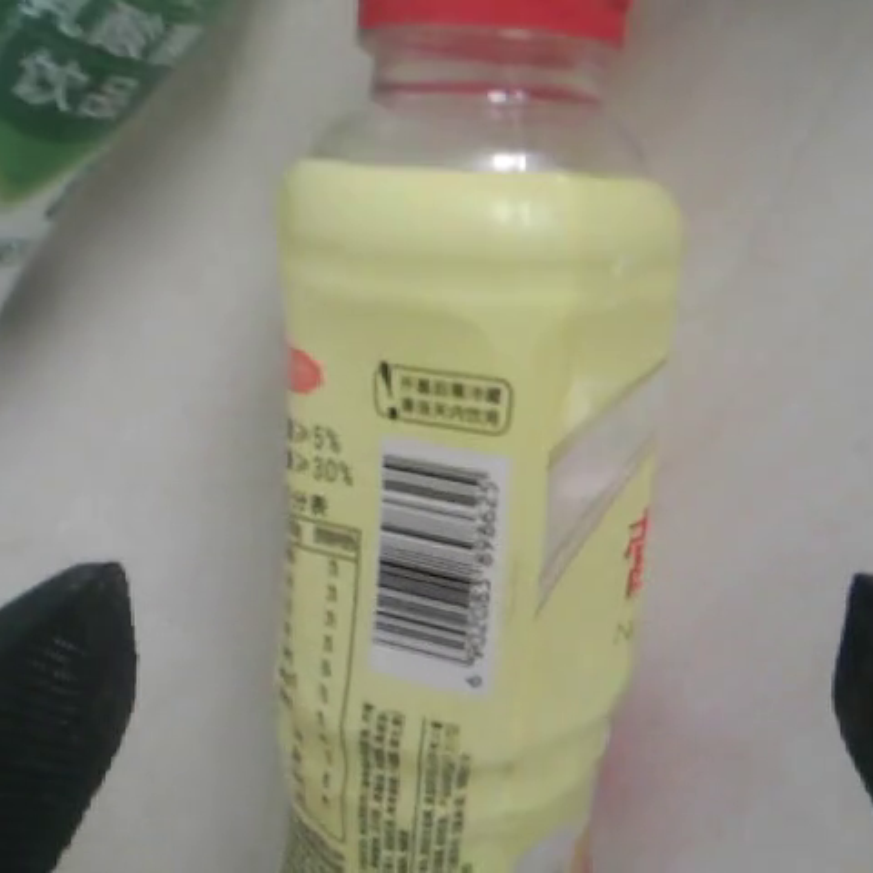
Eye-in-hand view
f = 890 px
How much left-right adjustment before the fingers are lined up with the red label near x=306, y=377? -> Left: 0.027 m
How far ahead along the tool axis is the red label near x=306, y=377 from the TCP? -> Around 0.019 m
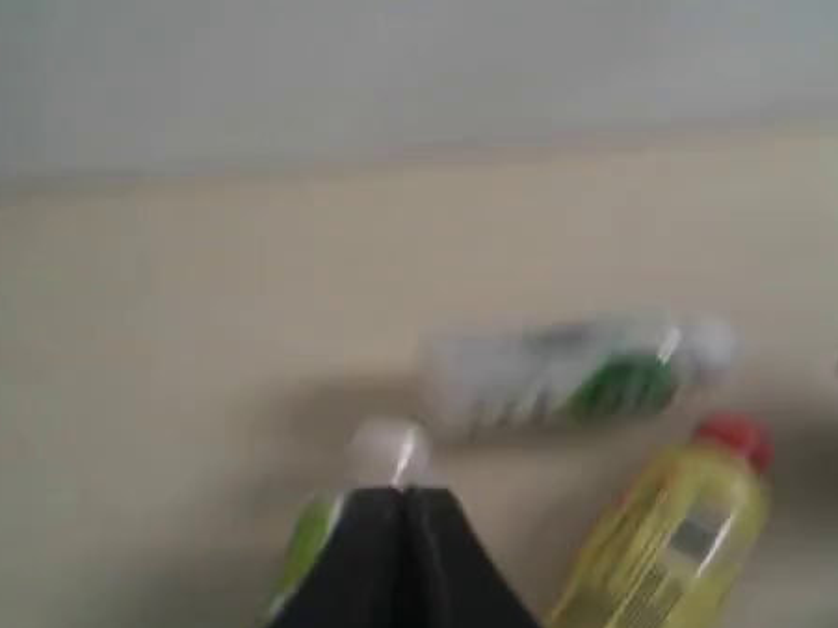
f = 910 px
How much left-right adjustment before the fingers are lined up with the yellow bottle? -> Right: 0.121 m
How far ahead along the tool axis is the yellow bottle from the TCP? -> Around 0.266 m
